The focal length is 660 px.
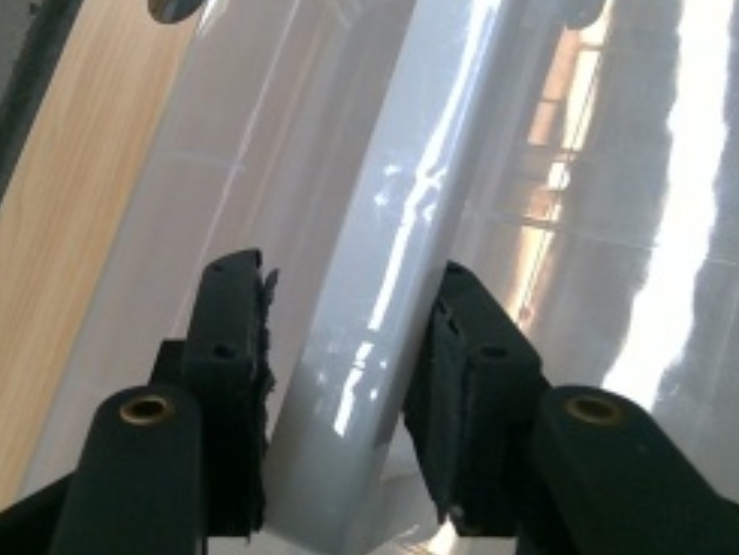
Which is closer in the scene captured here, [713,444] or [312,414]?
[312,414]

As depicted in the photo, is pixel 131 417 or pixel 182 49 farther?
pixel 182 49

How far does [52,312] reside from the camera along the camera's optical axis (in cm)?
38.7

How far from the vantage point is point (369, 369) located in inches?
3.57

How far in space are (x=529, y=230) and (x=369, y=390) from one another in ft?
0.76

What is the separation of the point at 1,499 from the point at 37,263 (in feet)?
0.48

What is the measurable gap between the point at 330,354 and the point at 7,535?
0.05m

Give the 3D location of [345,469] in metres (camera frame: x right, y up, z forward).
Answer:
(-0.003, -0.026, 0.088)

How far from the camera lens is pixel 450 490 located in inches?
3.33

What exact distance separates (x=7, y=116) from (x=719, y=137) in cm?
137.5

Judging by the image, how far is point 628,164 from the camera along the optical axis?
0.30m

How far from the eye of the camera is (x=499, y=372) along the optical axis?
79 millimetres

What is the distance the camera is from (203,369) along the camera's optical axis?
7.8 centimetres

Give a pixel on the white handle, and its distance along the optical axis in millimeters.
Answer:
(381, 345), 91 millimeters

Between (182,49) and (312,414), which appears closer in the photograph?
(312,414)

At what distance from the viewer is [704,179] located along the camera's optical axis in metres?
0.29

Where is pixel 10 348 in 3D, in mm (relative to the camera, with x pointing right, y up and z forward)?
(-230, -46, 391)

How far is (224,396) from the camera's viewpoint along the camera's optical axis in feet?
0.26
